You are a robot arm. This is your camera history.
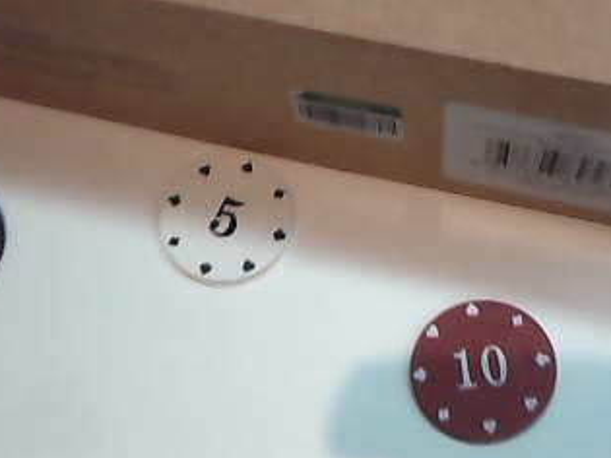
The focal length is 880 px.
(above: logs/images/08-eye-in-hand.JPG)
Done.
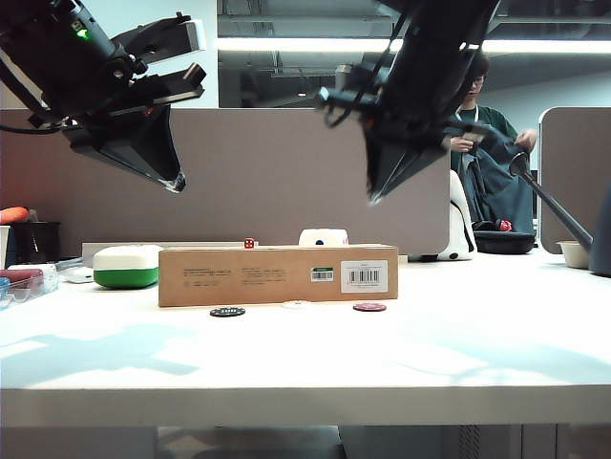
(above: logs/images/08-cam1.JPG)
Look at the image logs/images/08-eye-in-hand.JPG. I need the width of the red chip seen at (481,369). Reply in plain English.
I'd put it at 4.0 centimetres.
